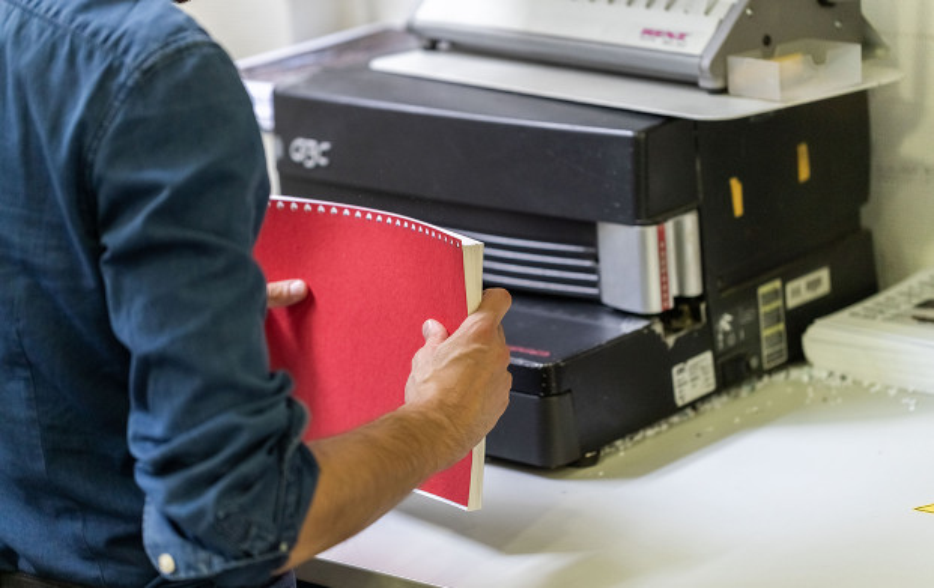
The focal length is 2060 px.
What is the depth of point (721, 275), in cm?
176.3
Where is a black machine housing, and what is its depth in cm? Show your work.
Location: (587, 185)
Edge pixels: (280, 145), (867, 294)
Apparent size = √((867 - 280)² + (294 - 145)²) = 606 px
True size ≈ 51.8 cm
Depth = focal length · true size / apparent size = 2060 · 51.8 / 606 = 176.1 cm
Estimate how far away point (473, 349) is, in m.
1.457
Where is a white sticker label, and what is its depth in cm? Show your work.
Location: (694, 378)
Edge pixels: (676, 400), (712, 352)
Apparent size = √((712 - 676)² + (400 - 352)²) = 60 px
True size ≈ 5.1 cm
Depth = focal length · true size / apparent size = 2060 · 5.1 / 60 = 175.1 cm
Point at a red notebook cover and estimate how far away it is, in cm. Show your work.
Location: (366, 312)
Edge pixels: (318, 200), (447, 501)
Apparent size = √((447 - 318)² + (501 - 200)²) = 327 px
True size ≈ 25.4 cm
Depth = focal length · true size / apparent size = 2060 · 25.4 / 327 = 160.0 cm
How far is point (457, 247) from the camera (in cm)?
147.9
